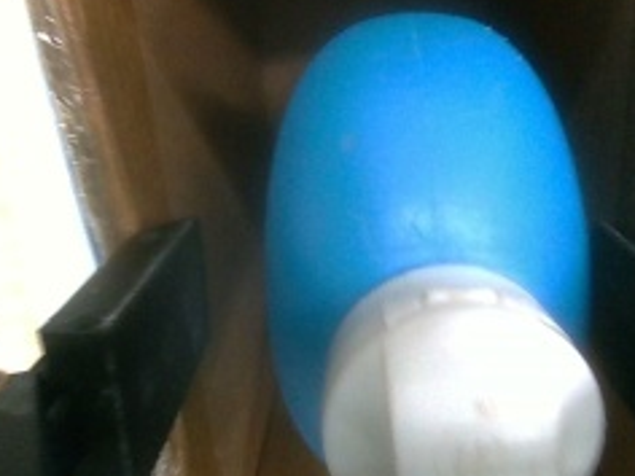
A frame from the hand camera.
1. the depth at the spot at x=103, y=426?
~6.9 cm.
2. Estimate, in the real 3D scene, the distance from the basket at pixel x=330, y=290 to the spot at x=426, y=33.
Not in the image.
